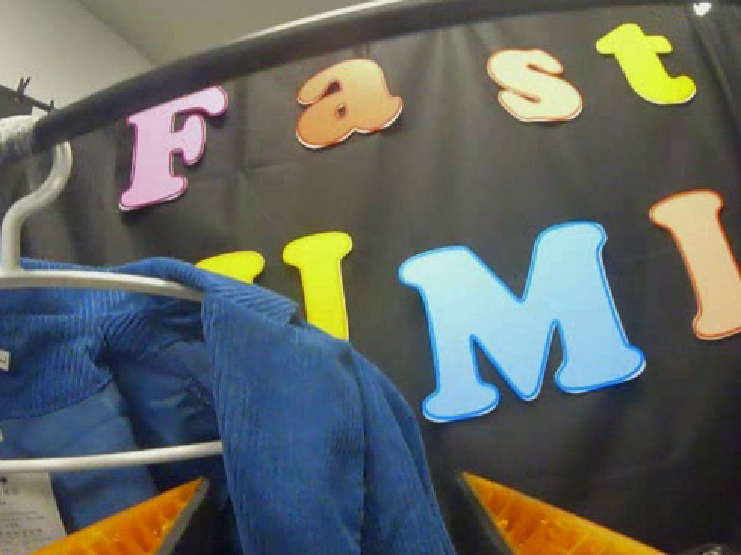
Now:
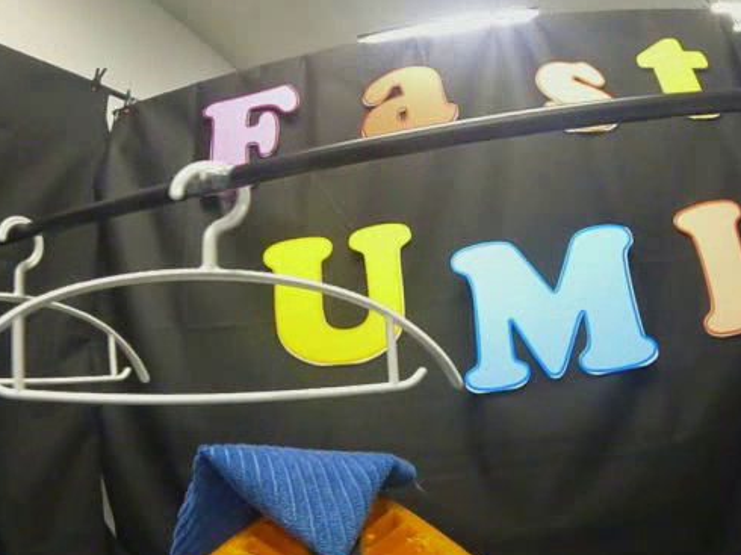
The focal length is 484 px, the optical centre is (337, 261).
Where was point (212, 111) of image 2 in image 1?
[136, 117]
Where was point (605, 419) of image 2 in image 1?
[590, 444]
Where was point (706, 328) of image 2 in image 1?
[695, 332]
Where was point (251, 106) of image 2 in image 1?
[177, 110]
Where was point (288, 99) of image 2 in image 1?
[215, 101]
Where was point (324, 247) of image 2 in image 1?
[256, 261]
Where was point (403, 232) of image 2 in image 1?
[343, 241]
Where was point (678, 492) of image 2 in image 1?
[677, 517]
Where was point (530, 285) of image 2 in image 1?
[491, 294]
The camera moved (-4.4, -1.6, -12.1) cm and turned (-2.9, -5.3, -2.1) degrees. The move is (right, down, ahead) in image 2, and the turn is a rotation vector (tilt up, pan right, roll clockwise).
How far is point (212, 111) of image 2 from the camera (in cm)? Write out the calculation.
Match in image 1: (136, 117)
Lens distortion: too large to triangulate
Depth ≈ 123.2 cm
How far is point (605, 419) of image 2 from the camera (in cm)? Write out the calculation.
Match in image 1: (590, 444)
Lens distortion: too large to triangulate
Depth ≈ 69.0 cm
